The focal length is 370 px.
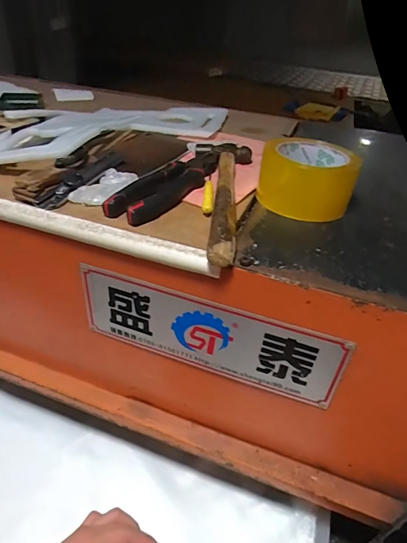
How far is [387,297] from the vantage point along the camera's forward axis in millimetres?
300

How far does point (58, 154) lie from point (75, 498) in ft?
1.534

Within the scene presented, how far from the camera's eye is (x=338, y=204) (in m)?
0.398

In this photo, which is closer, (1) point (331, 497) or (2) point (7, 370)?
(1) point (331, 497)

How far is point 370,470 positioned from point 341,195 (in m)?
0.306

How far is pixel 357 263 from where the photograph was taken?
13.40 inches

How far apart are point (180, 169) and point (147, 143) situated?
0.152 metres

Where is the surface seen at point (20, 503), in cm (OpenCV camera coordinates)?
(-25.2, 31.8, 50.8)

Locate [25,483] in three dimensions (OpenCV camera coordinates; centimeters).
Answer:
(-25.2, 30.0, 52.4)

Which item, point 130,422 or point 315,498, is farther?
point 130,422

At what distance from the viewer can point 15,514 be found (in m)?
0.499

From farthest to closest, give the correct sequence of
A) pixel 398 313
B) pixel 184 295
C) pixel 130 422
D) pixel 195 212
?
1. pixel 130 422
2. pixel 195 212
3. pixel 184 295
4. pixel 398 313

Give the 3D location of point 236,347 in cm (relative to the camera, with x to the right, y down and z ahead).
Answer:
(3.3, 7.7, 37.4)

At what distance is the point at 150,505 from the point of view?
521 mm

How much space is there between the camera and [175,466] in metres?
0.547

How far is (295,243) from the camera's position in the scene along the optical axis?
35.7 cm

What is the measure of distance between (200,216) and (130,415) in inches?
11.24

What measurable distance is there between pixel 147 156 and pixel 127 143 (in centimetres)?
4.0

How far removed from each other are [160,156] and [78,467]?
0.471m

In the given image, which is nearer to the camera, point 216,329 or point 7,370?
point 216,329

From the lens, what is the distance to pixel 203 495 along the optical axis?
521mm

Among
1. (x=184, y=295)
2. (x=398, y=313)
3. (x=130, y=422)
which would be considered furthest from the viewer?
(x=130, y=422)

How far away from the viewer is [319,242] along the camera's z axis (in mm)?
363
